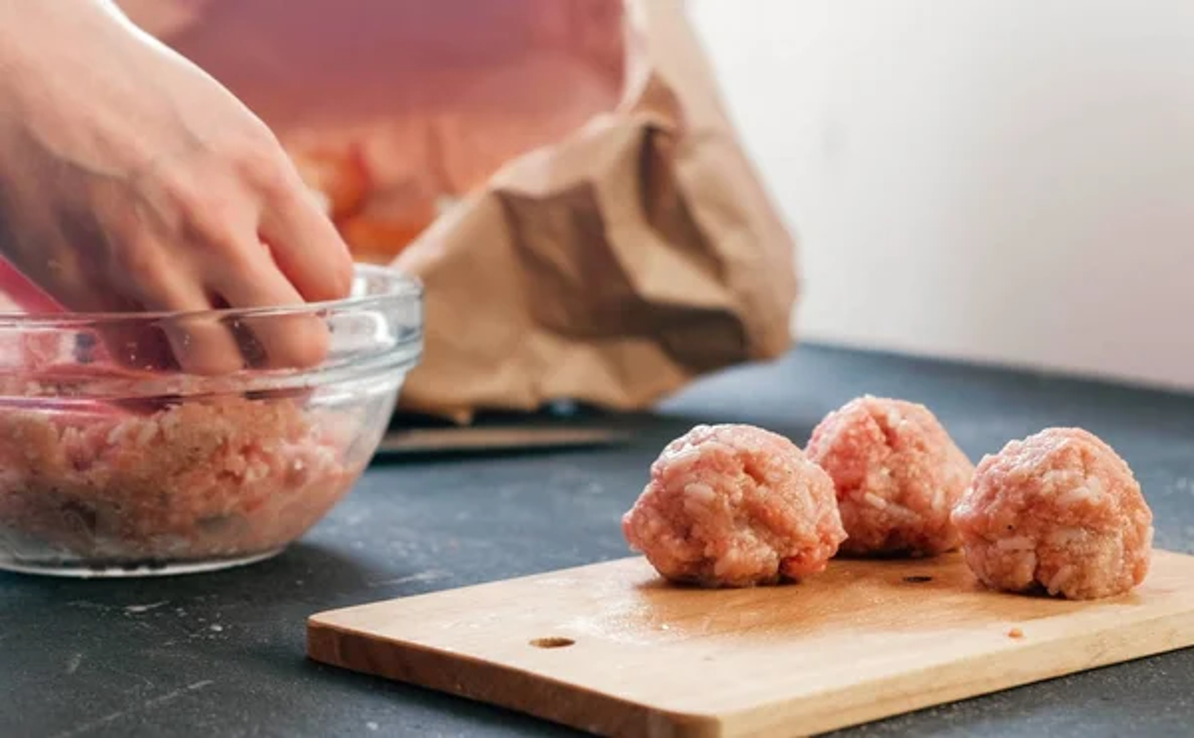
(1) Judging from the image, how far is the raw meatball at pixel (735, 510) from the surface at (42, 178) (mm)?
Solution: Around 200 mm.
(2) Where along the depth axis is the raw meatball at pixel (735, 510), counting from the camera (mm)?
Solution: Around 734 mm.
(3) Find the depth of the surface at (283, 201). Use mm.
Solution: Around 753 mm.
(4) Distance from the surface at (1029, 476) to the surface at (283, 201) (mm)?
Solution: Around 210 mm.
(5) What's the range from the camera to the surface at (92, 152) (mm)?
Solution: Around 730 mm.
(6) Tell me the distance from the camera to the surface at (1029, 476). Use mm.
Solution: Around 728 mm.
